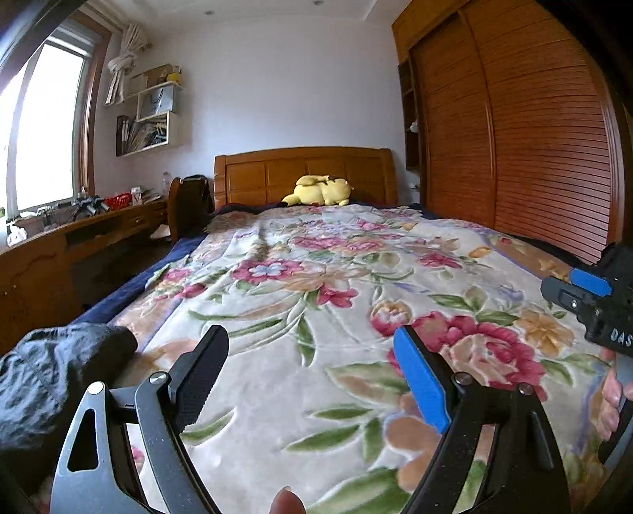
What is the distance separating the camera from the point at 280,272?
673mm

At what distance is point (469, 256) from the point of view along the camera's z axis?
2.269ft

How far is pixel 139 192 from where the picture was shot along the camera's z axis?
143.6 centimetres

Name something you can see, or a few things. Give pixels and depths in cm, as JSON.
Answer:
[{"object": "yellow plush toy", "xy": [323, 191], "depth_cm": 157.1}, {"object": "bed", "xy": [277, 253], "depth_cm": 85.2}]

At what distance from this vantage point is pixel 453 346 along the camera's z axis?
13.32 inches

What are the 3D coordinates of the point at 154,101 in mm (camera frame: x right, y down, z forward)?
(-1255, -1331, 1348)

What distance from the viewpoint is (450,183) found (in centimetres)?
127.2

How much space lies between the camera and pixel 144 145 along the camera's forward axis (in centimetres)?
146.9

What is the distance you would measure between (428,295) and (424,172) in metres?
1.365

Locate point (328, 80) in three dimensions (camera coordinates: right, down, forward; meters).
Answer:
(0.152, -1.561, 1.620)

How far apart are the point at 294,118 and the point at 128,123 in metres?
1.424

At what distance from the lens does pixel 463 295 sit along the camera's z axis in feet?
1.553

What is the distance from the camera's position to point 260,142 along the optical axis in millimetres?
1745

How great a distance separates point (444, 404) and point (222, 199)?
1.914m

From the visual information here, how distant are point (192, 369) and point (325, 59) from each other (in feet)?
7.696

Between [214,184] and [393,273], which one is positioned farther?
[214,184]

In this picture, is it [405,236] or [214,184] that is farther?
[214,184]

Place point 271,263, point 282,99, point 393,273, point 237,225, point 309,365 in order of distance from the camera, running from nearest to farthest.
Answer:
1. point 309,365
2. point 393,273
3. point 271,263
4. point 237,225
5. point 282,99
